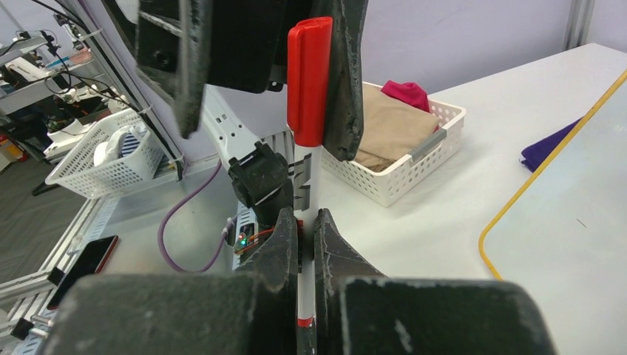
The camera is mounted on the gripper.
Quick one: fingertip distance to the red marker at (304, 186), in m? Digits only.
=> 0.032
